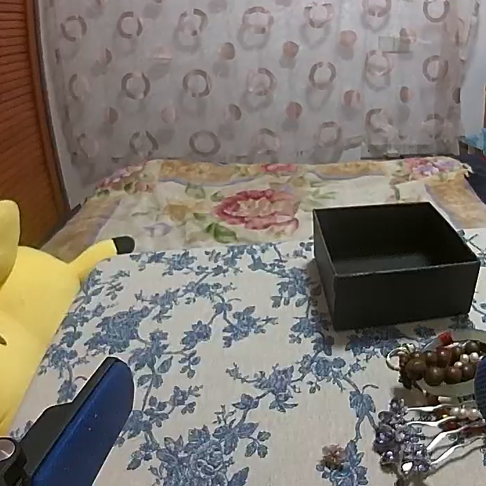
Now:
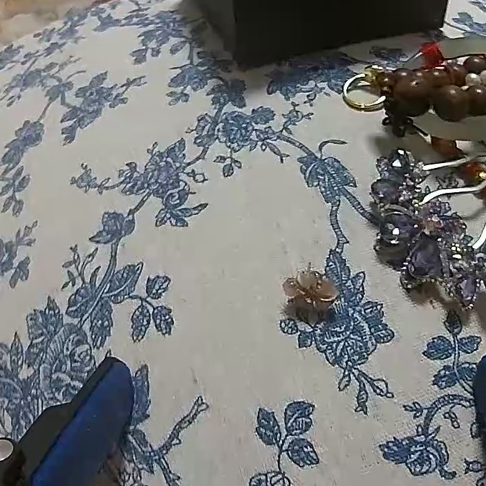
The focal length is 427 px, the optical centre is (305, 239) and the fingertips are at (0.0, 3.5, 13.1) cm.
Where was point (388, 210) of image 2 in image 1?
[383, 427]
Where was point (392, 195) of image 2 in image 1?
[387, 420]
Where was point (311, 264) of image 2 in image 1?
[339, 443]
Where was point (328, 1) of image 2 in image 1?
[391, 301]
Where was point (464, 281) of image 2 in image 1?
[407, 465]
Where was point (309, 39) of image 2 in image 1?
[377, 319]
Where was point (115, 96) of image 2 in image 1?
[258, 326]
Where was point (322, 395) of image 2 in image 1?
out of view
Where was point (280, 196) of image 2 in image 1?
[335, 409]
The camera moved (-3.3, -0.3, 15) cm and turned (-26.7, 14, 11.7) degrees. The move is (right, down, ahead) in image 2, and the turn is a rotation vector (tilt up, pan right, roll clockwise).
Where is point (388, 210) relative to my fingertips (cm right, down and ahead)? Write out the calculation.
Match in image 1: (383, 427)
Lens distortion: too large to triangulate
Depth by eye ~ 13.8 cm
Right of the camera = (x - centre x) * depth / focal length = (388 - 305) * 13.8 / 427 = 2.7 cm
Down from the camera = (y - centre y) * depth / focal length = (210 - 239) * 13.8 / 427 = -0.9 cm
Offset = (right, down, depth) - fingertips = (2.7, -0.9, 13.8) - (0.0, 3.5, 13.1) = (2.7, -4.4, 0.7) cm
Is that point where the fingertips would close? no
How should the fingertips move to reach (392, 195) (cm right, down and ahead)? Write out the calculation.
Match in image 1: (387, 420)
Lens distortion: too large to triangulate
Depth by eye ~ 13.9 cm
Right of the camera = (x - centre x) * depth / focal length = (392 - 305) * 13.9 / 427 = 2.8 cm
Down from the camera = (y - centre y) * depth / focal length = (195 - 239) * 13.9 / 427 = -1.4 cm
Offset = (right, down, depth) - fingertips = (2.8, -1.4, 13.9) - (0.0, 3.5, 13.1) = (2.8, -4.9, 0.8) cm
Is that point where the fingertips would close? no
